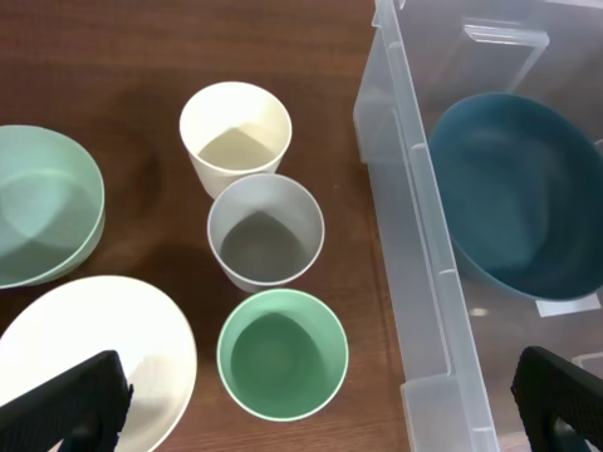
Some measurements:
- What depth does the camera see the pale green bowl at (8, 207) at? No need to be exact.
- Roughly 33 centimeters
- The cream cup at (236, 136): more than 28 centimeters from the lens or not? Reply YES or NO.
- YES
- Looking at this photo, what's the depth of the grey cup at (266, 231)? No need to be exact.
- Roughly 35 centimeters
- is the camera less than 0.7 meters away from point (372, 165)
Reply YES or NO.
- YES
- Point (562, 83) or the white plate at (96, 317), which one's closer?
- The white plate at (96, 317)
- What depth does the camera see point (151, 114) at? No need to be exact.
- Roughly 38 centimeters
